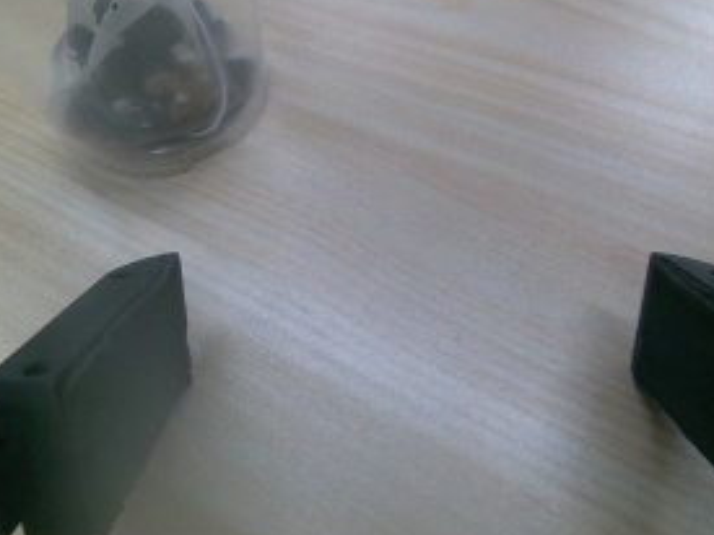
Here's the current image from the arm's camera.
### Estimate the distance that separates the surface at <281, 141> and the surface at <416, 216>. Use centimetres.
3.6 cm

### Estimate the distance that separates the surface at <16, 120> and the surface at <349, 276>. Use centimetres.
8.9 cm

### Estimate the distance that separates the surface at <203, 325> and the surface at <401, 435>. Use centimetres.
4.2 cm

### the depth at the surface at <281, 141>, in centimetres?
12.9 cm

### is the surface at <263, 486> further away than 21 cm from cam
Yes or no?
no

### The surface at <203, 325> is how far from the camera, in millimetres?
109 mm

